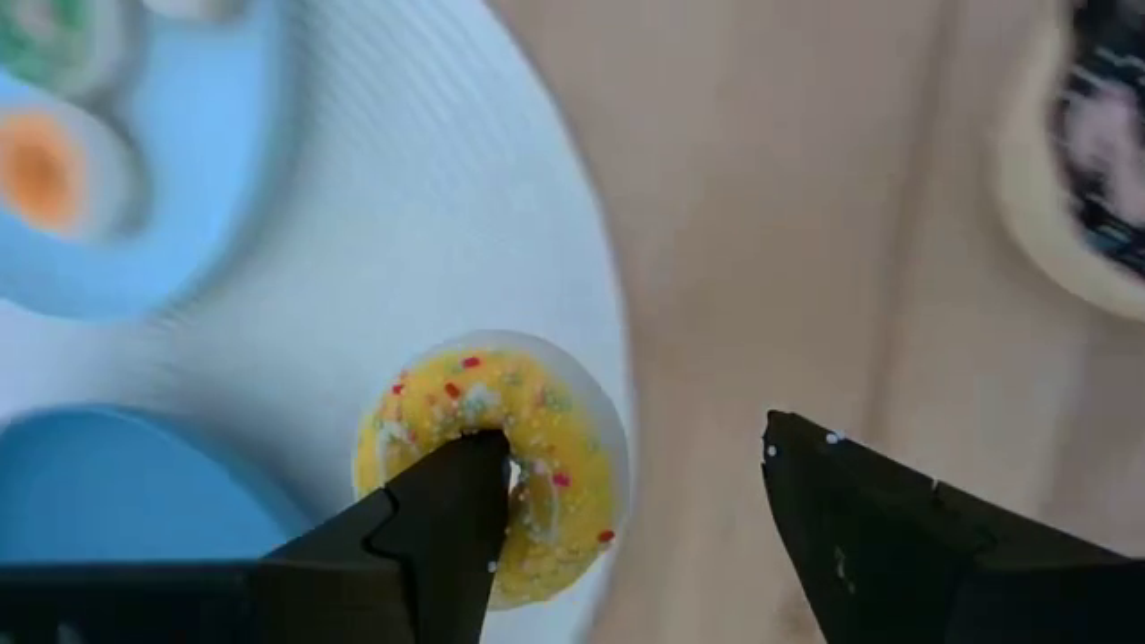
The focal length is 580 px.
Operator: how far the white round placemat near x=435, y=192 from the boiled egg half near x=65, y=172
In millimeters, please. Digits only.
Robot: 133
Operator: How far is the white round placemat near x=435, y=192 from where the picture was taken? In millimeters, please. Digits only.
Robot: 185
